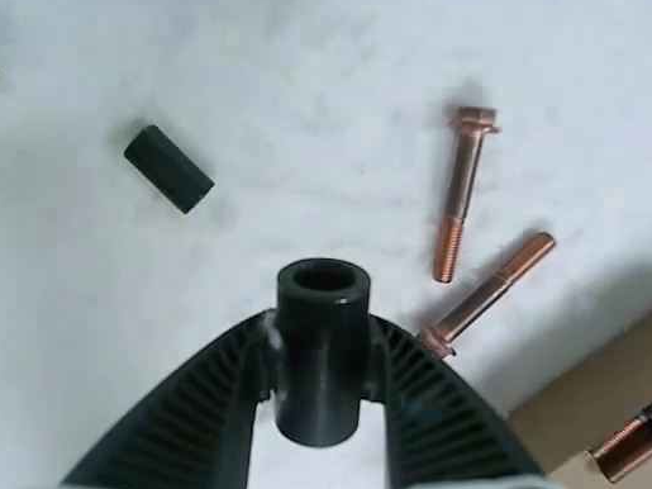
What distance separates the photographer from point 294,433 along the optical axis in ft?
0.409

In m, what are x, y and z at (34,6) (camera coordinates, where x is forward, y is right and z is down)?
(0.223, -0.112, -0.092)

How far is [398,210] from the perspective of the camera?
0.246 m

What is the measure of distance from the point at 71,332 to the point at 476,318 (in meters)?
0.175

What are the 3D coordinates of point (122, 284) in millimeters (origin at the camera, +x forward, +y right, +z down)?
(244, -87, 17)

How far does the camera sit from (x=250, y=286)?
9.77 inches

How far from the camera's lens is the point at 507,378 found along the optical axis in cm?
26.5

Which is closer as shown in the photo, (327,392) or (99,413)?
(327,392)

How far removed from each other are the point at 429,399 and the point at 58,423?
8.24 inches

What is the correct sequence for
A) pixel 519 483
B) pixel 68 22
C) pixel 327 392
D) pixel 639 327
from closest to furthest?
pixel 519 483
pixel 327 392
pixel 68 22
pixel 639 327

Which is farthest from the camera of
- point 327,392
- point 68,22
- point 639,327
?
point 639,327

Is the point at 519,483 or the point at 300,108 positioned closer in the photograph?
the point at 519,483

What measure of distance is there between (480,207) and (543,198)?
0.028 m

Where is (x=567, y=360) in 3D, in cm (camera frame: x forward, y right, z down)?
(26.5, 11.3, 5.4)

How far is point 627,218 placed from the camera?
253 mm

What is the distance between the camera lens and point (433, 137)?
24.1cm

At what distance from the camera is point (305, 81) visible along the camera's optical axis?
234 mm

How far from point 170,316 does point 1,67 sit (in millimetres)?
118

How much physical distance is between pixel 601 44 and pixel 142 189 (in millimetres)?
200

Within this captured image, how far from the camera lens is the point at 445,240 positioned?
0.243 m

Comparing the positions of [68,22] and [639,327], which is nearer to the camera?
[68,22]

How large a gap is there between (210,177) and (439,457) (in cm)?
17.6

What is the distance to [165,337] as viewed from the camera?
0.819 ft
